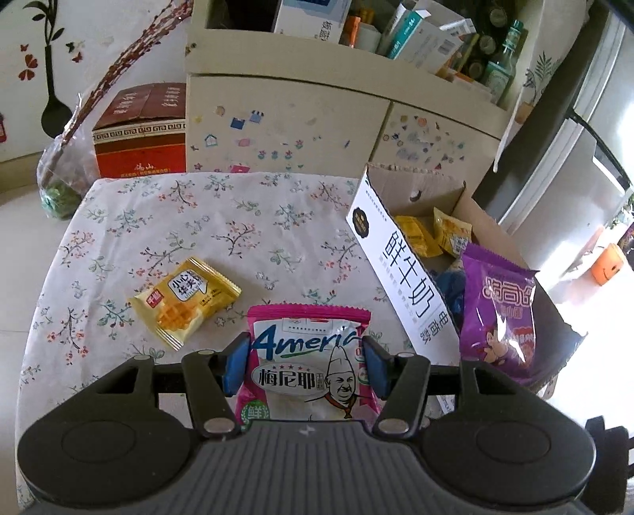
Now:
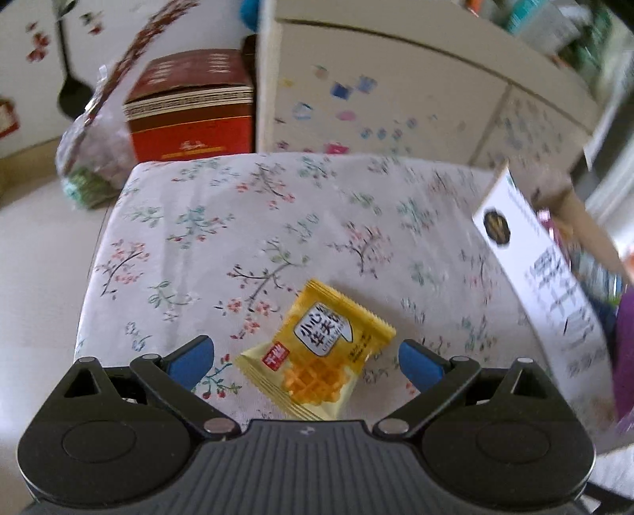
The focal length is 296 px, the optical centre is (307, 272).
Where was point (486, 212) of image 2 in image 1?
[354, 211]
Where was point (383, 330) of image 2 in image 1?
[232, 289]
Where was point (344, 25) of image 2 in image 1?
[236, 73]
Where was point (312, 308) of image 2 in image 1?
[183, 271]
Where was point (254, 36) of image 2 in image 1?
hidden
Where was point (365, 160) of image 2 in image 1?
[260, 176]
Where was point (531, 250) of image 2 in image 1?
[383, 238]
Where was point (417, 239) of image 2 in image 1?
[285, 232]
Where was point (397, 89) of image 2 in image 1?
[283, 118]
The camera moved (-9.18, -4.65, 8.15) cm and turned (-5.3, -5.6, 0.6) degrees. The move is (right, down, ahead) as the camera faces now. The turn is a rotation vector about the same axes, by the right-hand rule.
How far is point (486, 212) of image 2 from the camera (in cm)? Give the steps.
Match in image 1: (354, 211)
Lens distortion: too large to triangulate
Estimated depth ≈ 25.6 cm
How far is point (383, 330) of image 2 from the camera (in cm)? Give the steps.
Match in image 1: (232, 289)
Lens distortion: small
With the camera's turn undone = (232, 289) rotated by (5.3, 5.6, -0.6) degrees = (262, 262)
Parallax in x = 262 − 383 = -121 px
Pixels from centre = 262 − 307 = -45 px
Depth = (focal length × move right − pixels from centre × move ahead) / parallax = (296 × (-9.18) − (-45) × 8.15) / (-121) = (-2717.28 − (-366.75)) / (-121) = -2350.53 / (-121) = 19.4 cm
